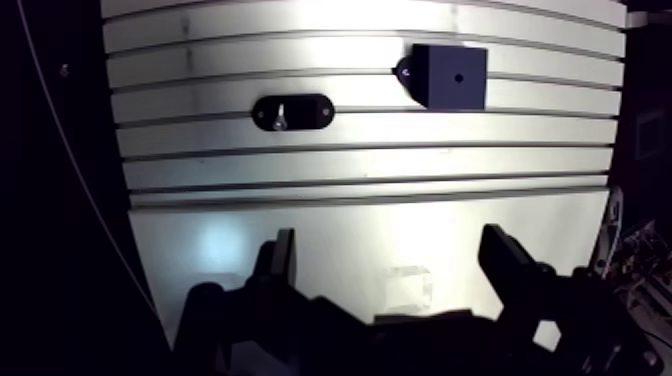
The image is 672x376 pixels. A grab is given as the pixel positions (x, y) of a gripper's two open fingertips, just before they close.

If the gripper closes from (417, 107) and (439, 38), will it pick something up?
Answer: Yes

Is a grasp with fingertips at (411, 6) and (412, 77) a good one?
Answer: No

